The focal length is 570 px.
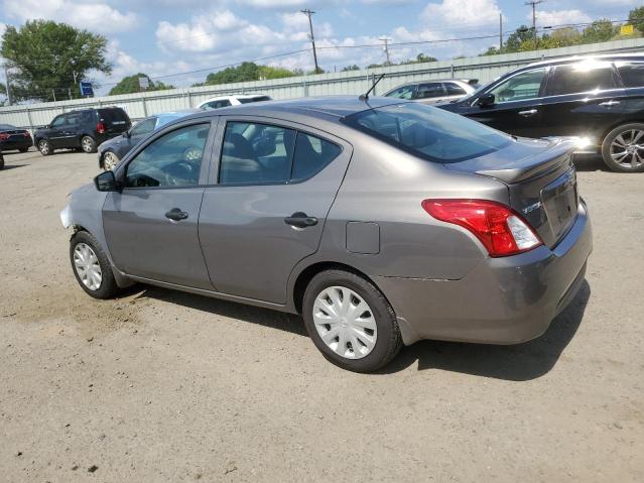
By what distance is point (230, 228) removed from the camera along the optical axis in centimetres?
381

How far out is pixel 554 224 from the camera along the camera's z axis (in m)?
3.24

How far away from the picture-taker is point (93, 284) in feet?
16.9

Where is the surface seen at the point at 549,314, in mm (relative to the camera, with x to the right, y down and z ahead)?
(1215, 387, 3063)

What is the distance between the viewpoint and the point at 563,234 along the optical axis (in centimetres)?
334

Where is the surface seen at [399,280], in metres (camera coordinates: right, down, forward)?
(0.42, 0.21, 3.13)

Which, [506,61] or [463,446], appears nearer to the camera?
[463,446]

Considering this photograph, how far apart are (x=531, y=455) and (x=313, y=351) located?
5.33 feet

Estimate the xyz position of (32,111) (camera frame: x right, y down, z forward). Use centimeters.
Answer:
(-1861, -836, 3699)

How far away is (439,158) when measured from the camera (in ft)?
10.8

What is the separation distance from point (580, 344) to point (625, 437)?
965 millimetres

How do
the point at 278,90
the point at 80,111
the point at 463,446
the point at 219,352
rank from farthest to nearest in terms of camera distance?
the point at 278,90 > the point at 80,111 > the point at 219,352 > the point at 463,446

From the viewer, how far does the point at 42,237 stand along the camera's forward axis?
7.97 m

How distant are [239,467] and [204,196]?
1.90 meters

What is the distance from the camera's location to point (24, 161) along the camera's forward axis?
2190 cm

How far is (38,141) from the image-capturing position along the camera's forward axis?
937 inches

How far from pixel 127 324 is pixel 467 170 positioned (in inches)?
118

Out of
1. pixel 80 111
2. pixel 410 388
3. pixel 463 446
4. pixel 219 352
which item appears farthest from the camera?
pixel 80 111

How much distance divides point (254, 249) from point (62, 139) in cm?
2180

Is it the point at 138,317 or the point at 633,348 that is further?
the point at 138,317

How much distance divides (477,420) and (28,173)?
17321 millimetres

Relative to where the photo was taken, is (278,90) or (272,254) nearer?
(272,254)

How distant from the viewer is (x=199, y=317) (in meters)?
4.64
